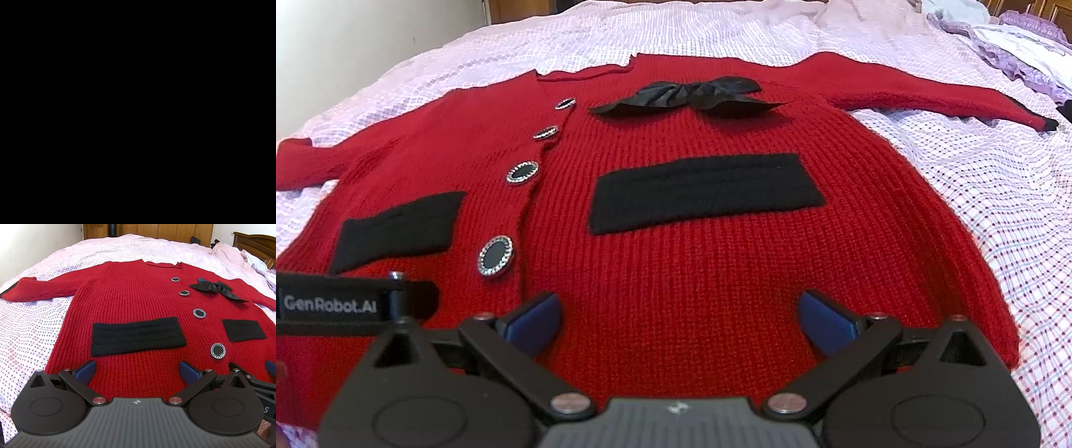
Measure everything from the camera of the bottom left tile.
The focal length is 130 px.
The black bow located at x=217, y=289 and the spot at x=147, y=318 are 253 millimetres apart.
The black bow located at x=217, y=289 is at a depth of 295 millimetres.
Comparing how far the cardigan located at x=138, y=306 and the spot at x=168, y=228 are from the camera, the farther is the spot at x=168, y=228.
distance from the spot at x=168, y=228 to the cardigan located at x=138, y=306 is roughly 2826 millimetres
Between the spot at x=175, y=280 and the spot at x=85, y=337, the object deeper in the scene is the spot at x=175, y=280.
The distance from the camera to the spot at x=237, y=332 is 175 millimetres.
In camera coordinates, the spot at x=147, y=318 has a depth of 193 millimetres.
